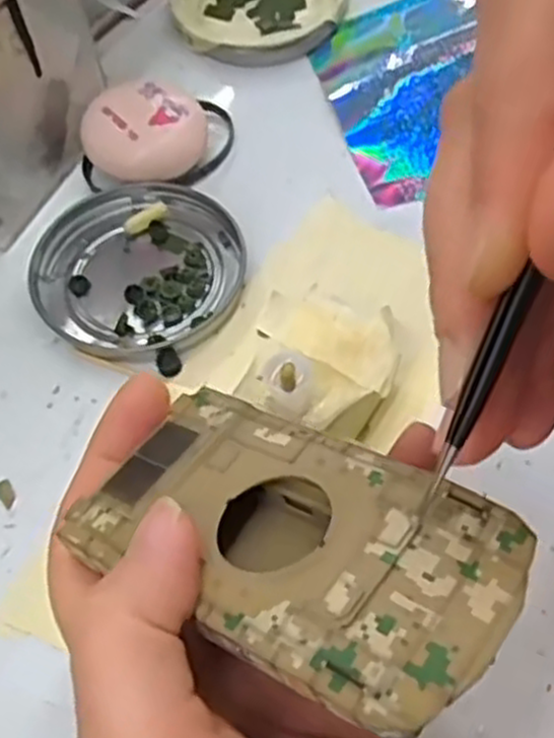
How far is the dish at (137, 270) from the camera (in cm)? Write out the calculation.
Edges: (28, 281), (245, 281)
Physical size ~ 8.4 cm
Size in pixels = 245 - 28 = 217 px
Focal length ~ 800 px
Distance = focal length * physical size / size in pixels = 800 * 8.4 / 217 = 31.0 cm
